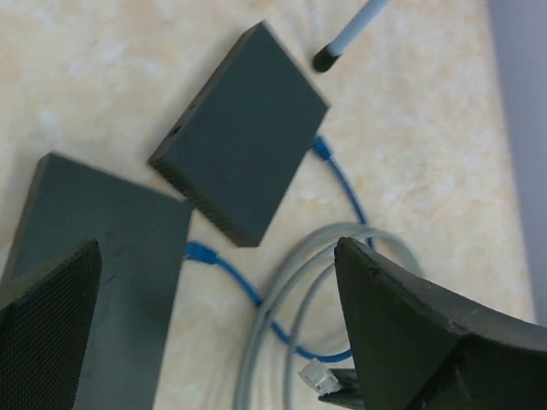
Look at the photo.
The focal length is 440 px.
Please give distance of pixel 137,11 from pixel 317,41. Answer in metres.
0.204
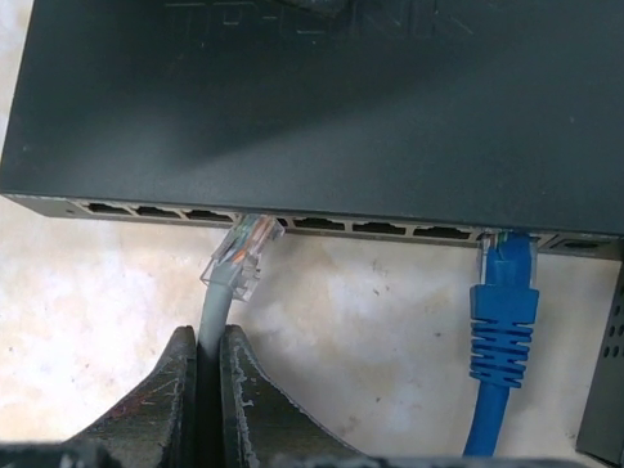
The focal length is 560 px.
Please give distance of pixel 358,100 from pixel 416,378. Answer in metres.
0.070
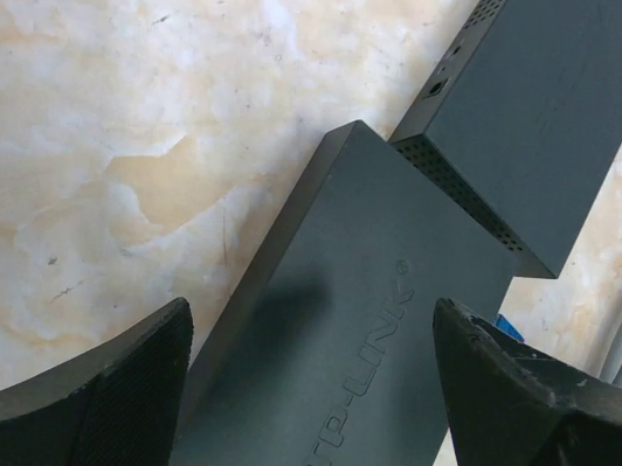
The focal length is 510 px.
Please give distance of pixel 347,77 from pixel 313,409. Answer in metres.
0.132
